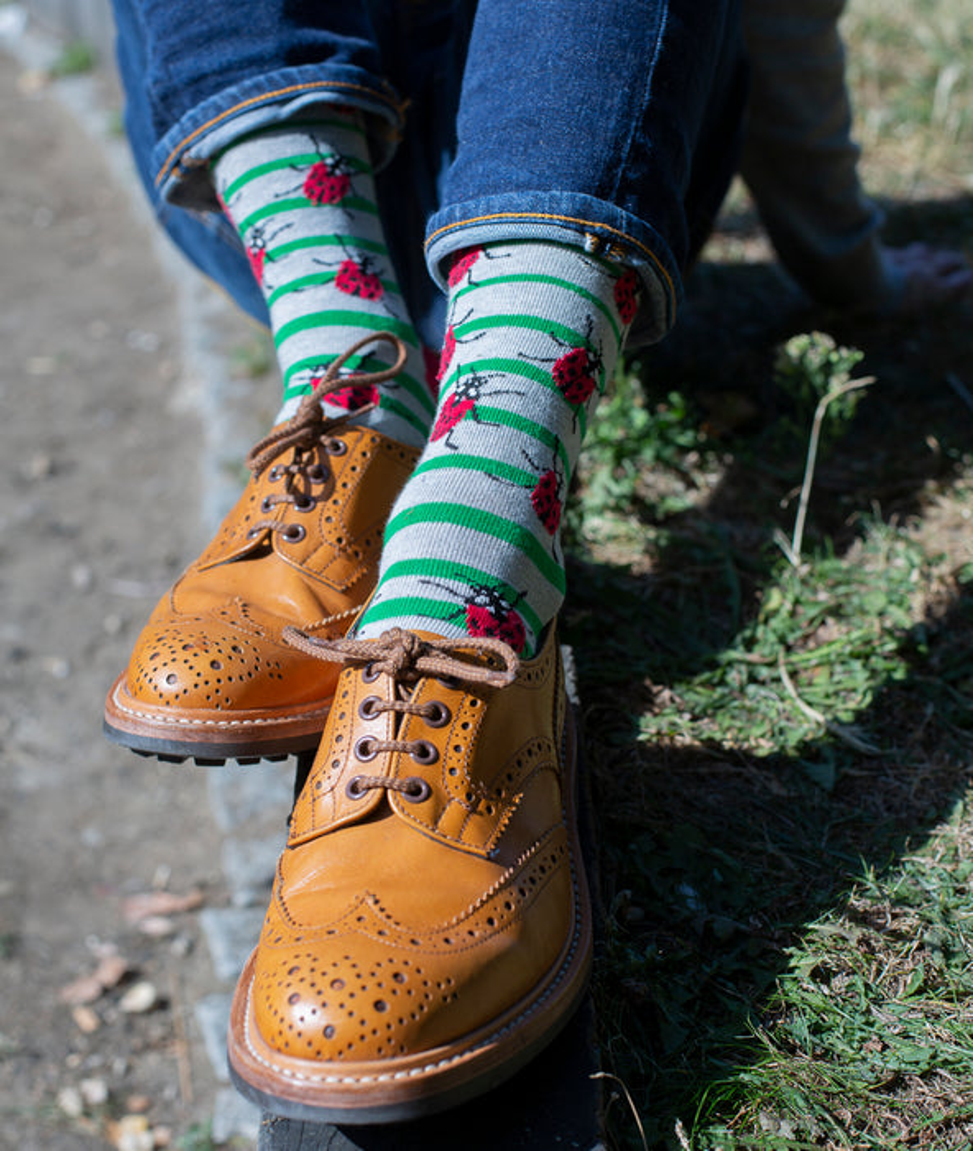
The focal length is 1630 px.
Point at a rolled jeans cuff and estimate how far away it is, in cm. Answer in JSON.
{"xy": [564, 229], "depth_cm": 60.9}
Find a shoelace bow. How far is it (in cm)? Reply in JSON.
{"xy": [415, 656], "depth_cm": 57.6}
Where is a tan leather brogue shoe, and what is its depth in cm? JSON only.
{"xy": [421, 890], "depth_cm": 55.0}
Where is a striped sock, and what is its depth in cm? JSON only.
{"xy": [502, 444], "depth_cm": 61.2}
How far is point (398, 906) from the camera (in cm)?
54.5
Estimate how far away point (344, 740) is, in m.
0.584
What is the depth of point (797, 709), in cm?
73.4
